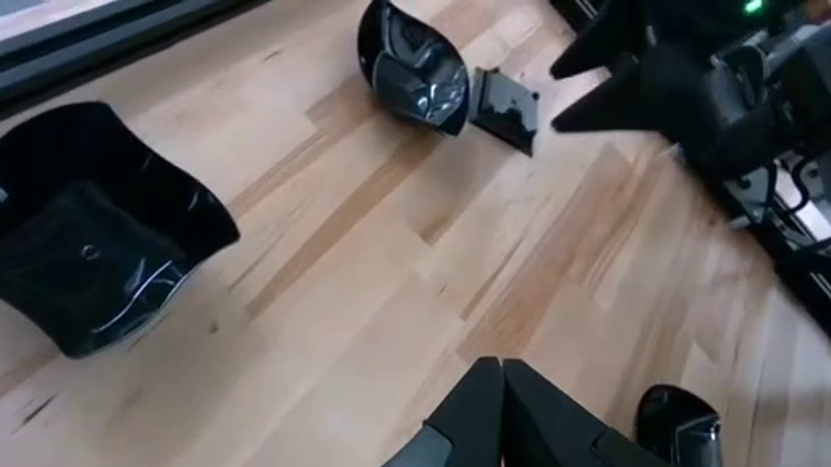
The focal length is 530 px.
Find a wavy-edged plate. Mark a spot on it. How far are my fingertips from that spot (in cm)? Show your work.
Where the fingertips would meet: at (509, 387), depth ≈ 11.0 cm
Wavy-edged plate: at (78, 228), depth ≈ 23.3 cm
Ahead = object depth - fingertip depth = 23.3 - 11.0 = 12.3 cm
Right of the fingertips ≈ -18.2 cm
Down from the fingertips ≈ -4.9 cm
Straight-line distance = sqrt(ahead^2 + right^2 + down^2) = sqrt(12.3^2 + (-18.2)^2 + (-4.9)^2) = 22.5 cm
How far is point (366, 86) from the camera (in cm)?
35.4
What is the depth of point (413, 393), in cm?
29.6
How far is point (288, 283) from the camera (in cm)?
27.9
